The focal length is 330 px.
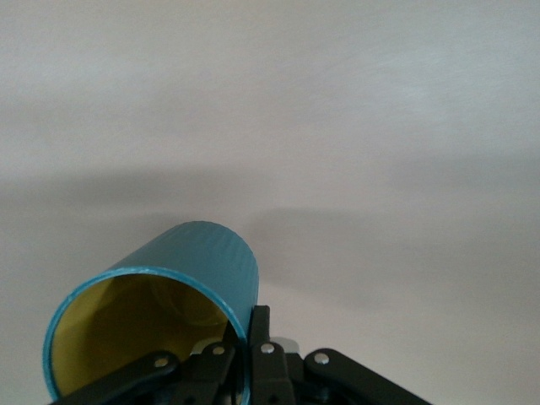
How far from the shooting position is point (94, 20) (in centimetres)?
27.0

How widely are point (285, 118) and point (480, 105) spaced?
16.5cm

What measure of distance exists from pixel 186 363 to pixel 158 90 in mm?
235

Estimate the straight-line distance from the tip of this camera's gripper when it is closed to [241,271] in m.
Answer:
0.027

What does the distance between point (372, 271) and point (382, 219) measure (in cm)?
5.1

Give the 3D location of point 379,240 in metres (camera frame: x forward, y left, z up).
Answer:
(0.304, -0.100, -0.035)

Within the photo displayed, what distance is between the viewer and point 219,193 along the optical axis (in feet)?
0.987

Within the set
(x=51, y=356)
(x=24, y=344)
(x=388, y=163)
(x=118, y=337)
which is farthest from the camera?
(x=24, y=344)

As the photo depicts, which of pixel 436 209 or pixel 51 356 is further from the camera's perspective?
pixel 436 209

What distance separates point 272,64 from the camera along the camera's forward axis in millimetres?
274

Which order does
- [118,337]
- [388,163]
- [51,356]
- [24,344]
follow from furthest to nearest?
[24,344] → [388,163] → [118,337] → [51,356]

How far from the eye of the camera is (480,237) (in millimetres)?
298

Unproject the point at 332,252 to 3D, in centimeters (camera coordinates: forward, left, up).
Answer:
(30.8, -5.7, -4.6)

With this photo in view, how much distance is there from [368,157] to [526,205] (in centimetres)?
14.9

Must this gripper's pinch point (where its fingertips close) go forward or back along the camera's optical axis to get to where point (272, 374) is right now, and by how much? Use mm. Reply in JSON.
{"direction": "back", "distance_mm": 64}

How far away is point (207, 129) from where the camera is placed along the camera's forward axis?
11.34 inches

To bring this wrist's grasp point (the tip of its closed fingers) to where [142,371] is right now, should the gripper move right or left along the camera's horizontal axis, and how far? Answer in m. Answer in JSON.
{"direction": "left", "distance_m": 0.031}

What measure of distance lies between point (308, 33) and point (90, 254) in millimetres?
286

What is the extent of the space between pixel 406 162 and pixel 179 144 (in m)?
0.202

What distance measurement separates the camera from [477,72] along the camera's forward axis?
0.879 ft

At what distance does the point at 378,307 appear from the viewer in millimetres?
319

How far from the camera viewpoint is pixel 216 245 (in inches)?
7.11

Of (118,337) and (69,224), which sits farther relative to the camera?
(69,224)

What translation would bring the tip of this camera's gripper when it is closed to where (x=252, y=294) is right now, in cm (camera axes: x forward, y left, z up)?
(1.1, 0.0, 1.1)

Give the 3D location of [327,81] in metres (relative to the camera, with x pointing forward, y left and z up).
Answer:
(0.275, -0.047, 0.104)

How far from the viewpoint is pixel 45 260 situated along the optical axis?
322 mm

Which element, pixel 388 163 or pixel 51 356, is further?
pixel 388 163
